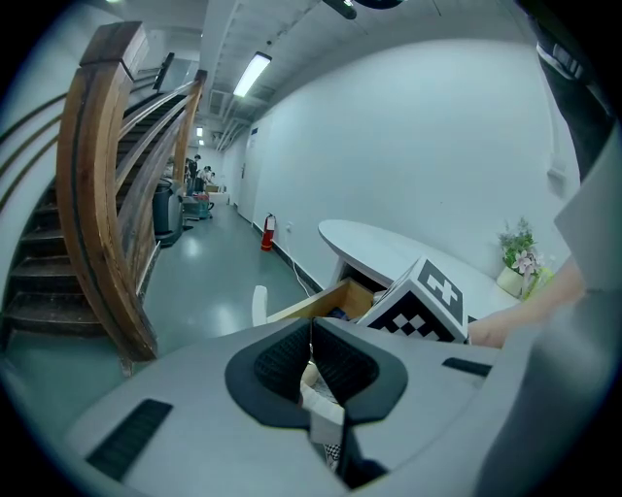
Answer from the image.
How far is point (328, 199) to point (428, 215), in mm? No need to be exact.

751

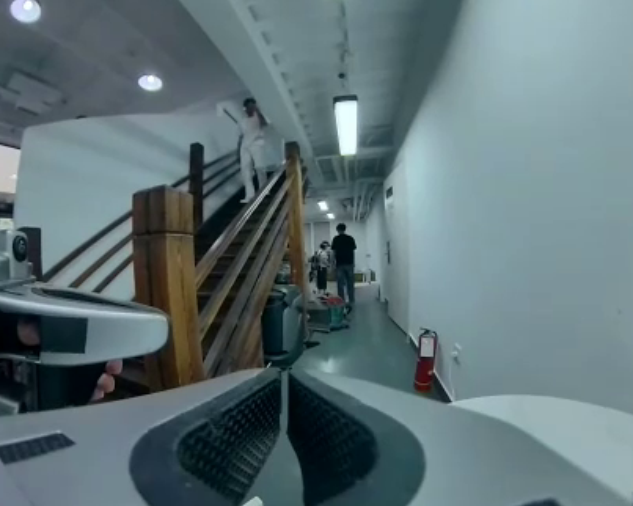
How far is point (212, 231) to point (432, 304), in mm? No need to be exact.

2802

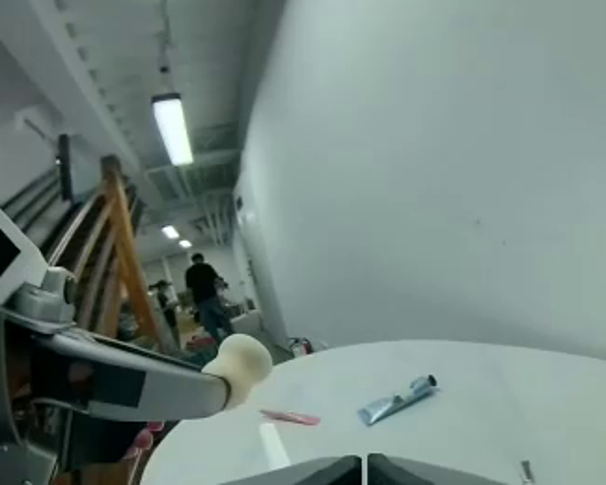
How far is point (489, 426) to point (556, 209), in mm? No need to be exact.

326

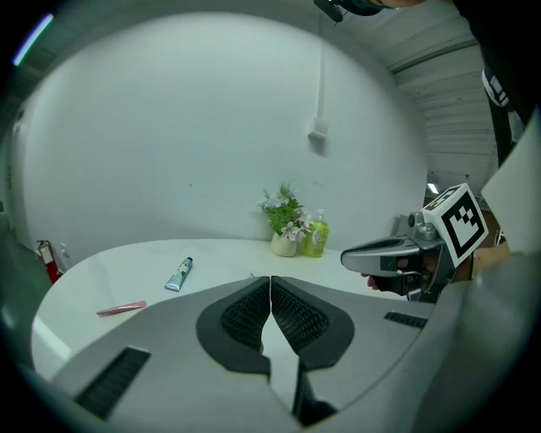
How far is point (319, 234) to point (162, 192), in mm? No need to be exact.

697

